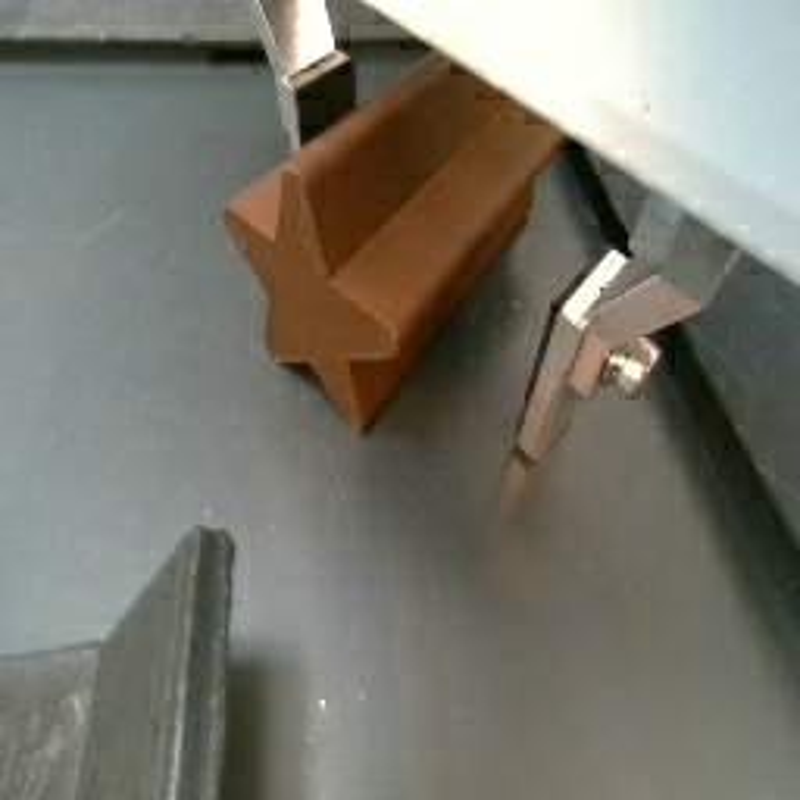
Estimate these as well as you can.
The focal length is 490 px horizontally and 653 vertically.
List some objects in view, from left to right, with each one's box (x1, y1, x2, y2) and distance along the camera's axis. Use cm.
dark gray metal bracket: [0, 528, 234, 800], 7.1 cm
brown star-shaped prism: [225, 53, 562, 431], 11.4 cm

